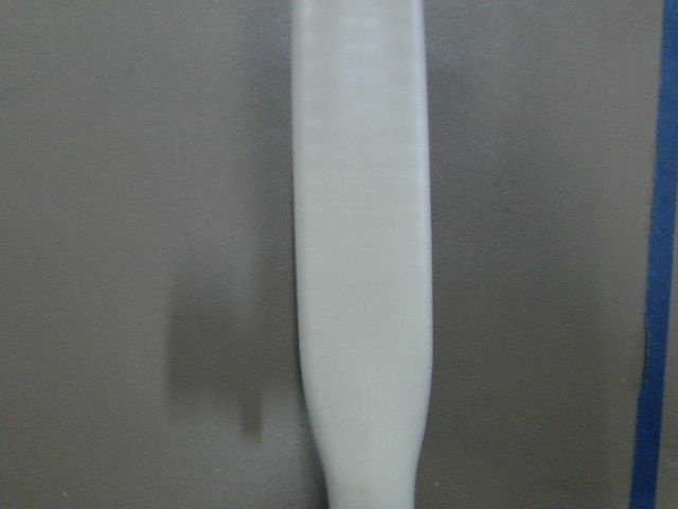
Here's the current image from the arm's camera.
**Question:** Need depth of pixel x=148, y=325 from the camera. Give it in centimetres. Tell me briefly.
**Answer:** Depth: 19.3 cm.

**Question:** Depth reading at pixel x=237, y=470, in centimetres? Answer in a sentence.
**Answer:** Its depth is about 19.2 cm.

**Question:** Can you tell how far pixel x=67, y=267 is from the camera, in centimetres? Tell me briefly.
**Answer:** 19.4 cm or so.

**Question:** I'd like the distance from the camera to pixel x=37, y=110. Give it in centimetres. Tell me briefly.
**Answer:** 19.5 cm from the camera.

